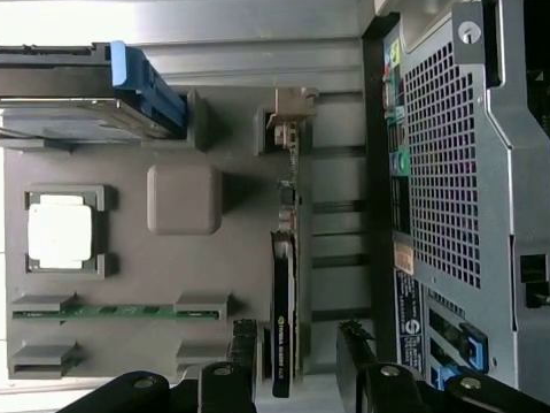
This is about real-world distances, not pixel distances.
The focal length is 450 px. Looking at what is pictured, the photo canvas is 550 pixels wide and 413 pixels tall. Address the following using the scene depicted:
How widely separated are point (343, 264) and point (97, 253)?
17.5cm

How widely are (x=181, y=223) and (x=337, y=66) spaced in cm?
19.7

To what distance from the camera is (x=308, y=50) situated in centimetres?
32.5

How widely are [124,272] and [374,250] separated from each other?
7.02 inches

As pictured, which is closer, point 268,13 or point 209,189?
point 209,189

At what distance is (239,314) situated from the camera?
1.079 feet

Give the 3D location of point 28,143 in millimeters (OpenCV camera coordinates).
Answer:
(-155, -40, 283)

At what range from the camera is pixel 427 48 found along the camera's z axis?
0.760ft

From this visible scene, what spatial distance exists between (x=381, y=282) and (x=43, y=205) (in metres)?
0.239

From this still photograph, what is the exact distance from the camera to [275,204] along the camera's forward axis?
326 mm

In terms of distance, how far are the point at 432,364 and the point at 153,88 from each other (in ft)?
0.829

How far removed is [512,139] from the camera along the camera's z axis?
0.539 ft

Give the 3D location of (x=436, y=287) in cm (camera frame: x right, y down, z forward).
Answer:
(8.6, 4.3, 24.0)

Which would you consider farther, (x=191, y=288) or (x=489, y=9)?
(x=191, y=288)

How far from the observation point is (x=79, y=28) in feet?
1.054

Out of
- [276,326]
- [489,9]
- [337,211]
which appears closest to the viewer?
[489,9]

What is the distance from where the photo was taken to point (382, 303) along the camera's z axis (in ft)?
1.053

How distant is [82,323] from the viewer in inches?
12.77

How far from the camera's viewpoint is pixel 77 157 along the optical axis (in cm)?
31.7

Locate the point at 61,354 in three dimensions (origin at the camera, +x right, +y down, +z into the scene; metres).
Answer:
(-0.144, 0.100, 0.306)

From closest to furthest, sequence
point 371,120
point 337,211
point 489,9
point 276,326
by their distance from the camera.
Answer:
point 489,9
point 276,326
point 371,120
point 337,211

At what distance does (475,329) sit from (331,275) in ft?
0.479

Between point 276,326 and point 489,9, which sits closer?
point 489,9
